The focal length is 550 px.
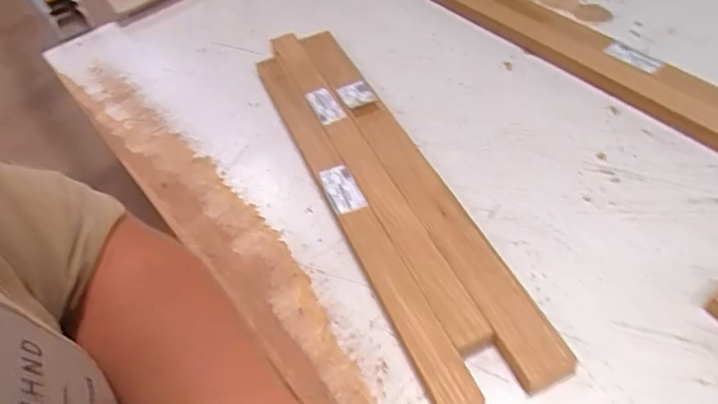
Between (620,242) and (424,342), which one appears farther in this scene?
(620,242)

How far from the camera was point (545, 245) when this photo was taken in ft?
1.539

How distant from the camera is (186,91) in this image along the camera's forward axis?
2.294 feet

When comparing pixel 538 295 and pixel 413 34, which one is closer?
pixel 538 295

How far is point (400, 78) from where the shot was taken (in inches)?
25.04

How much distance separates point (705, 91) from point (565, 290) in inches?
11.16

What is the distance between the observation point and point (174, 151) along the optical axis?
613 mm

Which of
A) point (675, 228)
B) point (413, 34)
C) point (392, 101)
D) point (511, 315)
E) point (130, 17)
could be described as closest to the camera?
point (511, 315)

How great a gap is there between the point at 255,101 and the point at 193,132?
77 mm

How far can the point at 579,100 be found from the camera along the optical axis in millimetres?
574

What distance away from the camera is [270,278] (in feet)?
1.574

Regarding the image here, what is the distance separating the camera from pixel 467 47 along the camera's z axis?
66.2 cm

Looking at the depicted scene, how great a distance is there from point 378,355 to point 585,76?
1.278 feet

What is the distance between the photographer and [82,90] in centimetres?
72.2

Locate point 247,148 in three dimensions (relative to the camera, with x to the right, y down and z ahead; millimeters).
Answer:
(-118, -57, 593)

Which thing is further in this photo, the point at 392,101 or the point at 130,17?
the point at 130,17

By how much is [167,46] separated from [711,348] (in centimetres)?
72.3

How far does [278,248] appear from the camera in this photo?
50.1 centimetres

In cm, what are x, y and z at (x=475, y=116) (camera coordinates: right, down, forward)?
(12.5, -9.2, 58.5)

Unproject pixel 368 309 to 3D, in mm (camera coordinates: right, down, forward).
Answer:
(8, 87, 447)

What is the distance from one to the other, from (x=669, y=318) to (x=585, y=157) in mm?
174

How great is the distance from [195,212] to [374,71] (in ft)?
0.859

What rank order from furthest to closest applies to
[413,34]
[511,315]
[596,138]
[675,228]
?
1. [413,34]
2. [596,138]
3. [675,228]
4. [511,315]
